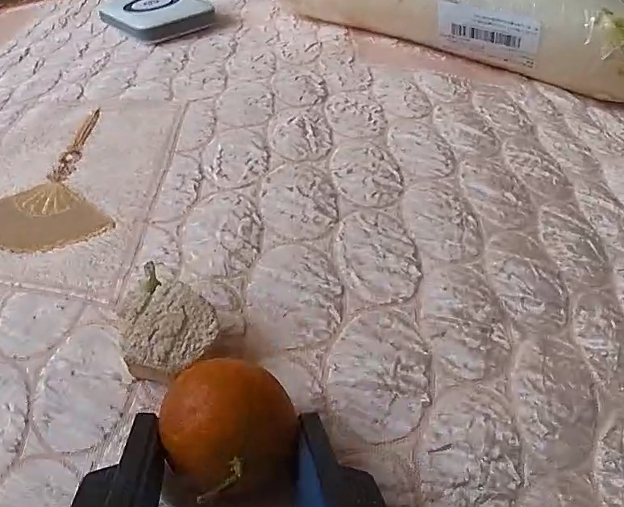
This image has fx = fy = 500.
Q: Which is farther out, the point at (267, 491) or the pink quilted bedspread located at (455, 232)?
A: pink quilted bedspread located at (455, 232)
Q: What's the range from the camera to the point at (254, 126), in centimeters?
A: 23
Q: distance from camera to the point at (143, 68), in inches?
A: 11
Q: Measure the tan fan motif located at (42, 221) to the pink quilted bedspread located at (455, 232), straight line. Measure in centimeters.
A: 16
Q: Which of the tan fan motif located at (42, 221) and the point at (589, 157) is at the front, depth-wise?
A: tan fan motif located at (42, 221)
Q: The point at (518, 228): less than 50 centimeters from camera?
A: Yes
